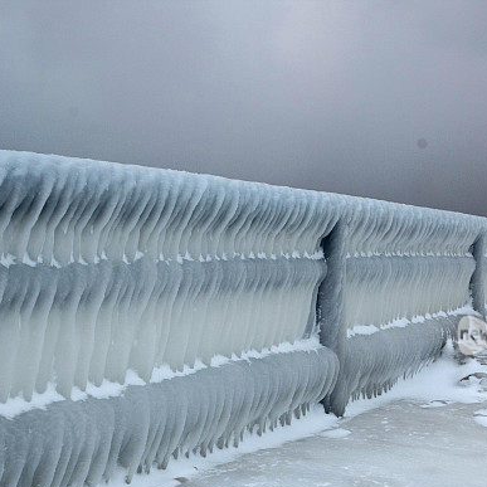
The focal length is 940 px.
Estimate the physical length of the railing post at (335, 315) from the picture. It's 3.2 feet long.
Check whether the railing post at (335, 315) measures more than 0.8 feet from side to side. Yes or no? No
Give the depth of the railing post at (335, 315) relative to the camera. It's 15.4 feet away.
